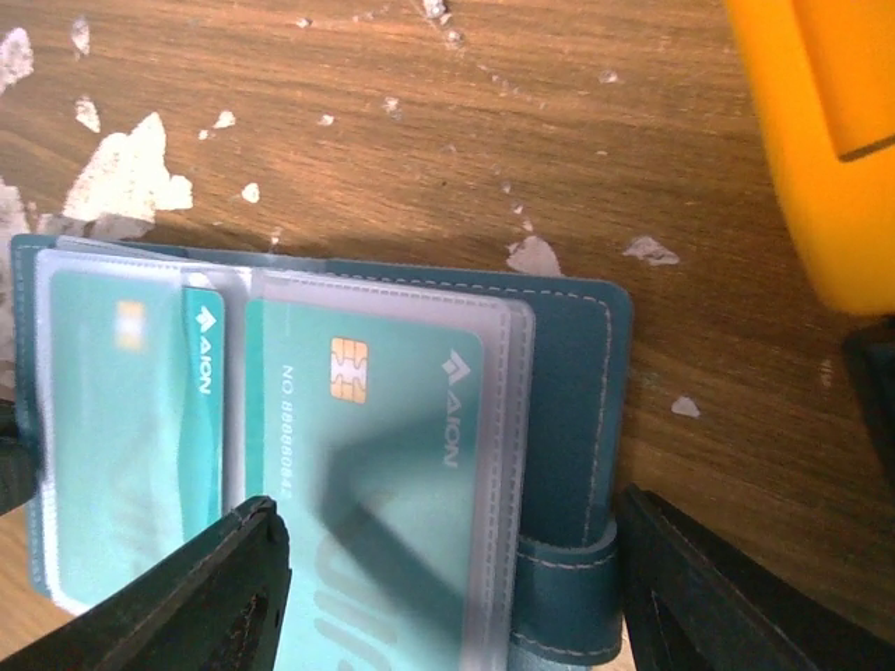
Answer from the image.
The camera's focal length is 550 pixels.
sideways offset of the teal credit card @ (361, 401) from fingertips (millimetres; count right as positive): -16
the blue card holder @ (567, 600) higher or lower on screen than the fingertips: lower
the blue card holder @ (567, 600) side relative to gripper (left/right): right
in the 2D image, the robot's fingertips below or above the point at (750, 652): above
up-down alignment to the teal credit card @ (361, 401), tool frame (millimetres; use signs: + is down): -20
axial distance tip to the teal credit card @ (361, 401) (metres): 0.009
